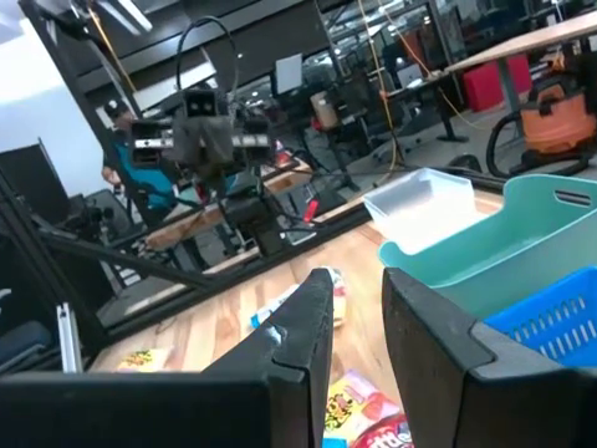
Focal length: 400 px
i need the depth for the point at x=319, y=308
A rough figure will do.
8 centimetres
Now determine: the point at x=285, y=242 or the point at x=365, y=25, which is farther from the camera?
The point at x=365, y=25
Is distance camera to the point at x=171, y=219 smaller than 300 centimetres? Yes or no?
Yes
Checking: how far is the point at x=343, y=289 from my camera right now? A rough figure will do.
55 centimetres
